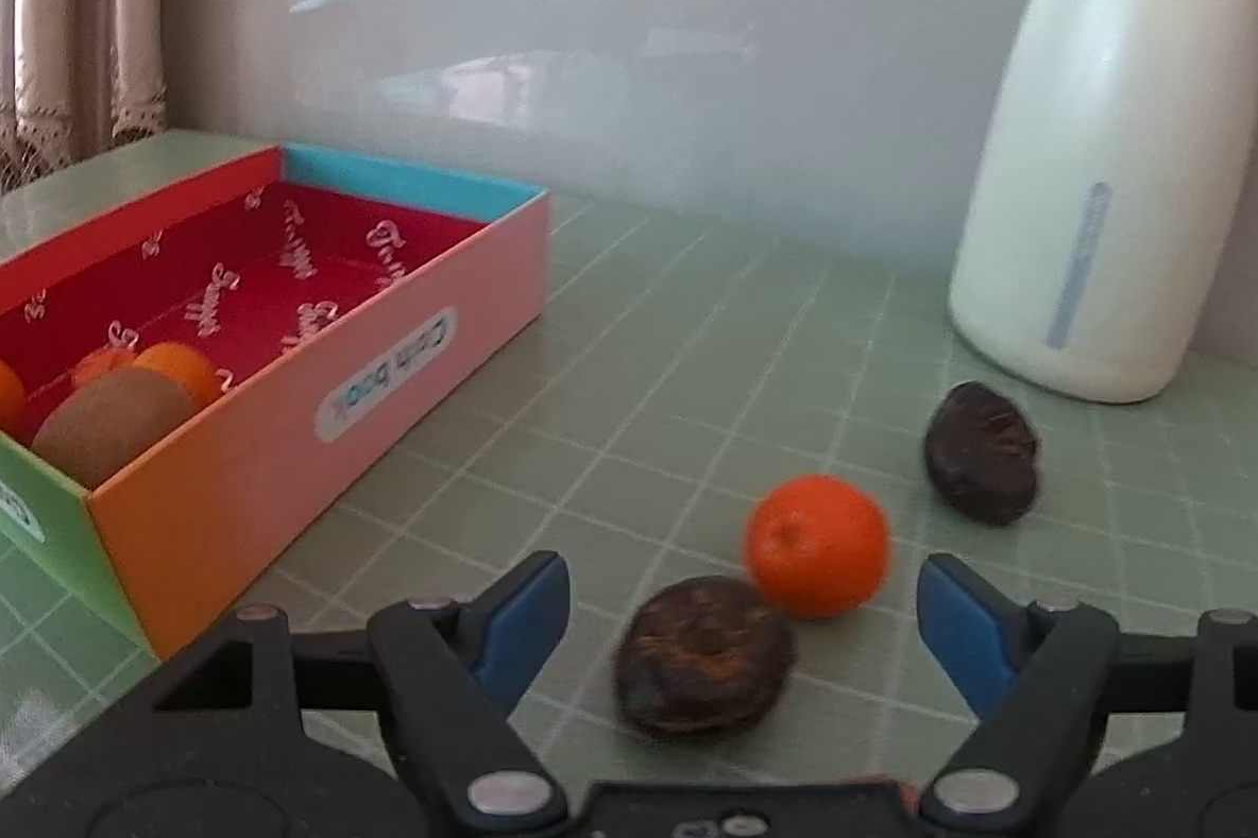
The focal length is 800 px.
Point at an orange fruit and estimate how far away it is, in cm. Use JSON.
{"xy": [814, 532], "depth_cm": 20.5}
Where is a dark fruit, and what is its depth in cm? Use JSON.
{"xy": [979, 442], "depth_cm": 26.5}
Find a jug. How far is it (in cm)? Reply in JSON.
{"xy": [1121, 135], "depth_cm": 30.1}
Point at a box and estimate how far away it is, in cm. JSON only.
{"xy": [341, 288], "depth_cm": 34.4}
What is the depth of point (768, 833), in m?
0.054
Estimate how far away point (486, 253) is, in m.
0.283
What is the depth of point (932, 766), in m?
0.178
